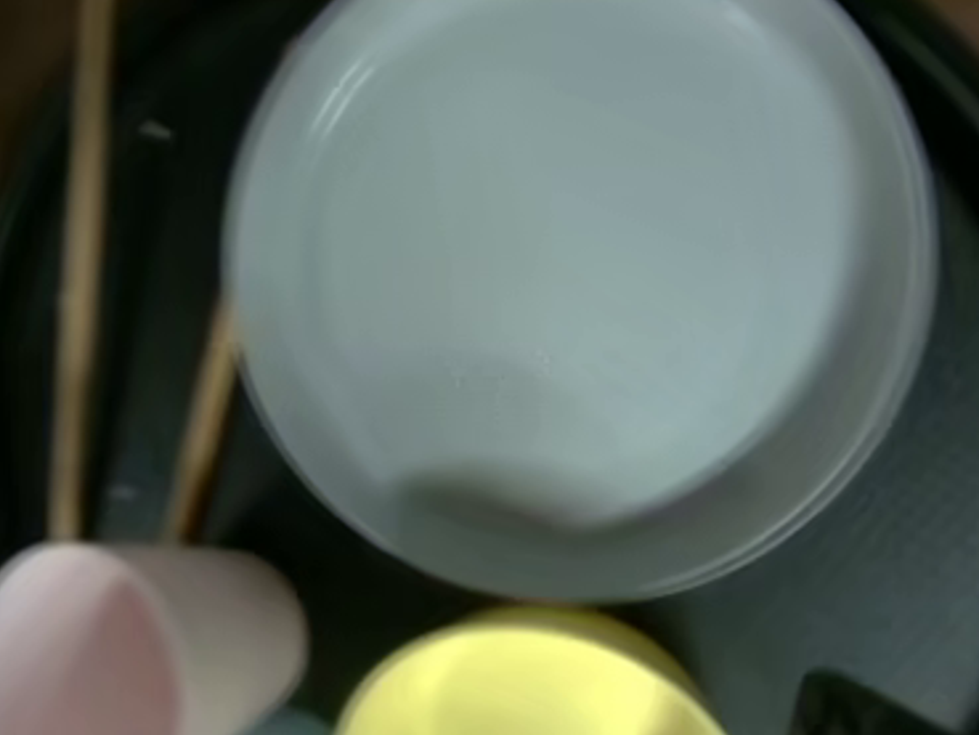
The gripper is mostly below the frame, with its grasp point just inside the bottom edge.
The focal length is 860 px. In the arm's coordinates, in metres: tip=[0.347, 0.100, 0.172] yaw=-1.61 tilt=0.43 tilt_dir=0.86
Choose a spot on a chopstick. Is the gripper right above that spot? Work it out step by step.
Chopstick: pixel (96, 19)
Spot straight below the gripper: (578, 421)
Gap right in the picture ≈ -0.167 m
Gap up in the picture ≈ 0.129 m
Picture right, in the arm's axes = (cos(yaw), sin(yaw)) = (cos(-1.61), sin(-1.61)) = (-0.039, -0.999)
Picture up, in the arm's axes = (-sin(yaw), cos(yaw)) = (0.999, -0.039)
Move = gap right · picture right + gap up · picture up = -0.167 · (-0.039, -0.999) + 0.129 · (0.999, -0.039) = (0.135, 0.162) m
Goal = tip + move = (0.347, 0.100) + (0.135, 0.162) = (0.482, 0.262) m
Length of the move = √(0.135² + 0.162²) = 0.211 m
Lined up (within 0.02 m)? 0.211 ≥ 0.02, so no
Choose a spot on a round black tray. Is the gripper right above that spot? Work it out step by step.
Round black tray: pixel (956, 590)
Spot straight below the gripper: (578, 421)
Gap right in the picture ≈ 0.103 m
Gap up in the picture ≈ -0.040 m
Picture right, in the arm's axes = (cos(yaw), sin(yaw)) = (cos(-1.61), sin(-1.61)) = (-0.039, -0.999)
Picture up, in the arm's axes = (-sin(yaw), cos(yaw)) = (0.999, -0.039)
Move = gap right · picture right + gap up · picture up = 0.103 · (-0.039, -0.999) + (-0.040) · (0.999, -0.039) = (-0.044, -0.101) m
Goal = tip + move = (0.347, 0.100) + (-0.044, -0.101) = (0.303, -0.001) m
Length of the move = √((-0.044)² + (-0.101)²) = 0.110 m
Lined up (within 0.02 m)? 0.110 ≥ 0.02, so no
